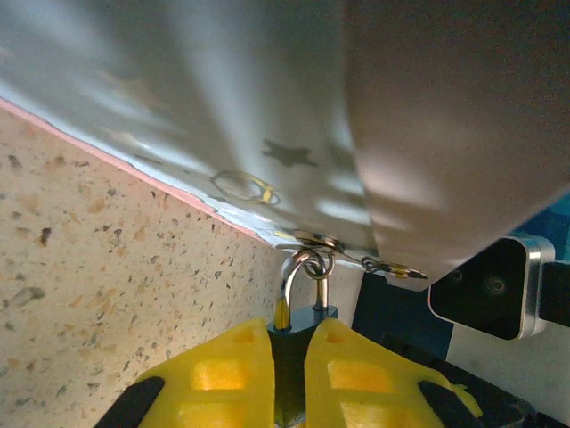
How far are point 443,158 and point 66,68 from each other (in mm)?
55

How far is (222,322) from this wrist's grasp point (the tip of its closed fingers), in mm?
59

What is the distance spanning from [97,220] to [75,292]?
0.016m

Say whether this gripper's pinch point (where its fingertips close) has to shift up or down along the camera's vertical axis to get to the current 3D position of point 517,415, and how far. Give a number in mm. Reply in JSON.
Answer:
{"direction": "down", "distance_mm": 31}

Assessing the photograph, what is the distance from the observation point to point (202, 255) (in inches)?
4.75

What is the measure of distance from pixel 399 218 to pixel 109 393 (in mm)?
88

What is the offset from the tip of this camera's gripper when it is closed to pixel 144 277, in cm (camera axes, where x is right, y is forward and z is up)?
(-4.0, 0.3, 1.6)

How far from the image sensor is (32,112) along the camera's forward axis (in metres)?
0.060

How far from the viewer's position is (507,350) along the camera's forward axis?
14.7cm

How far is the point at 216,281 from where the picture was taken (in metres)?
0.133

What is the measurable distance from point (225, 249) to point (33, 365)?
7.3cm

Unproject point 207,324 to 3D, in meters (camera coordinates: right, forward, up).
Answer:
(-0.030, 0.134, -0.043)

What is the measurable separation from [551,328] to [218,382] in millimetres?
137

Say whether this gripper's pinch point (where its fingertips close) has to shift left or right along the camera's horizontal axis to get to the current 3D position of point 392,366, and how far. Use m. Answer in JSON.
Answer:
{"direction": "right", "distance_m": 0.020}

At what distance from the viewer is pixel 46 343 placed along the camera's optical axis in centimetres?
7.2

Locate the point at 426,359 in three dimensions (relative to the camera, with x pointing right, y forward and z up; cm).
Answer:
(6.5, 15.9, -6.7)

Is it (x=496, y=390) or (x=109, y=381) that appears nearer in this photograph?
(x=109, y=381)

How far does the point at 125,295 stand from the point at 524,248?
0.468 ft

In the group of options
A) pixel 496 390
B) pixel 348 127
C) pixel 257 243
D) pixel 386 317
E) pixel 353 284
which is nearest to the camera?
pixel 348 127

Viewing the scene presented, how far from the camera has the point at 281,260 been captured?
19.7 centimetres

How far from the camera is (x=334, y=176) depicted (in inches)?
2.51

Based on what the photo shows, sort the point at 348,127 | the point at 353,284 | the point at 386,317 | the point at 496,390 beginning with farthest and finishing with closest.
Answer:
the point at 386,317
the point at 353,284
the point at 496,390
the point at 348,127

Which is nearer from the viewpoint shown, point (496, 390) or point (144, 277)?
point (144, 277)

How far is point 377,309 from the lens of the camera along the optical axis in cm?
60.5

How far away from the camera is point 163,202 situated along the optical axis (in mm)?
97

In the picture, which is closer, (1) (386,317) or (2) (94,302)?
(2) (94,302)

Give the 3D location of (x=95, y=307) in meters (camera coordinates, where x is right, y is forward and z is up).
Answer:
(-0.045, 0.082, -0.022)
